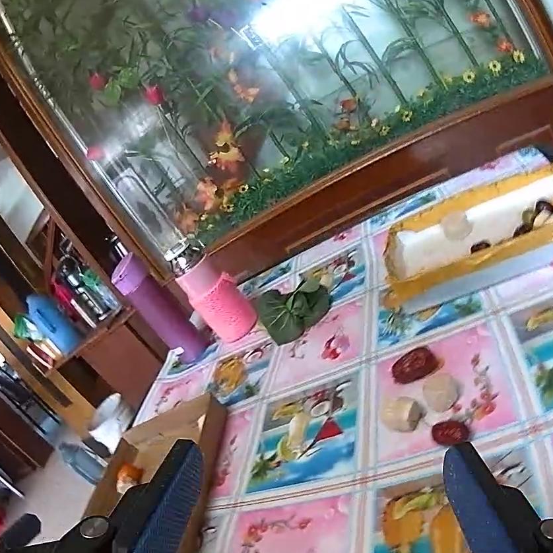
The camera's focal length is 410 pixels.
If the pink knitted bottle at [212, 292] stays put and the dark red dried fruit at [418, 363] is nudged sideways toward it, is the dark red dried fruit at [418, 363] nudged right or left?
Left
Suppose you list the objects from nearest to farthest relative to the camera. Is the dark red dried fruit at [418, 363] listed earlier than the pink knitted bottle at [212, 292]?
Yes
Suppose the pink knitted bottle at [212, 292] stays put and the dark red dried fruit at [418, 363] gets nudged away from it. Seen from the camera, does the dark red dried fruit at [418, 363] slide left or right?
Right
